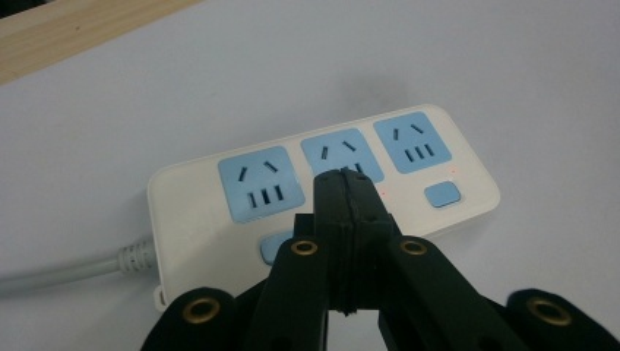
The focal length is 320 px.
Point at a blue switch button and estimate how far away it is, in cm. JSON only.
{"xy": [442, 193], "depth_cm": 15.8}
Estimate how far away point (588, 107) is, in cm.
24.5
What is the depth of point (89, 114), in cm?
19.3
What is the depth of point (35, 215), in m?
0.16
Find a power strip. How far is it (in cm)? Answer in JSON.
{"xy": [227, 198], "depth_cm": 14.4}
